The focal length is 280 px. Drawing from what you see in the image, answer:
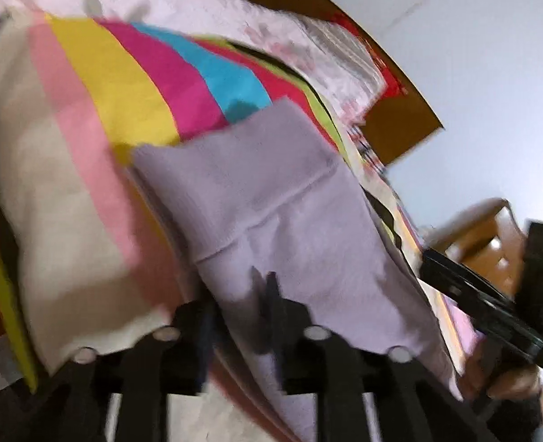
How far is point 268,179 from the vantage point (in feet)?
0.480

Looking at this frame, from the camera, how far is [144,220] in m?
0.114

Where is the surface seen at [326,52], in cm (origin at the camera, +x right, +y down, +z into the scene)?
(26.2, -73.5, 104.5)

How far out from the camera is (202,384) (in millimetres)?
67

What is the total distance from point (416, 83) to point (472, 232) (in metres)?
0.942

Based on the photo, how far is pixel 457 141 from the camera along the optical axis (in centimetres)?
131.8

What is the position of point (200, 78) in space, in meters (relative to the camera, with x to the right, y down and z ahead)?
(-0.046, -0.097, 0.166)

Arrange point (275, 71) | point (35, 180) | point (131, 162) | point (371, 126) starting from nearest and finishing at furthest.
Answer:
point (35, 180), point (131, 162), point (275, 71), point (371, 126)

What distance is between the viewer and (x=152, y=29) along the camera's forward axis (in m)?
0.186

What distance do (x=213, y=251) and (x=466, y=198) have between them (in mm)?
1815

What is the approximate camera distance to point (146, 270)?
0.352ft

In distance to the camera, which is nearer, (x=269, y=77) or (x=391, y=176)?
(x=269, y=77)

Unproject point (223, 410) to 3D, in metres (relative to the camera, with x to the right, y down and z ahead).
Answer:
(-0.018, 0.082, 0.099)

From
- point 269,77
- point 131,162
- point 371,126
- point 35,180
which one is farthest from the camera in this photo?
point 371,126

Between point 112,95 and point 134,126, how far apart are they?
2.4cm

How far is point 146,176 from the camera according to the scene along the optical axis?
0.374ft

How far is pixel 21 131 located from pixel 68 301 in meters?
0.086

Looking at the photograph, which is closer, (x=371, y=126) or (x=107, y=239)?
(x=107, y=239)

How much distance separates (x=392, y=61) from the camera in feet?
4.173

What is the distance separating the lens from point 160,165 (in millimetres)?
114

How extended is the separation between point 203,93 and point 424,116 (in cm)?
157.6

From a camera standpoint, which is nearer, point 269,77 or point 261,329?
point 261,329

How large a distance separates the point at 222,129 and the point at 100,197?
0.286ft
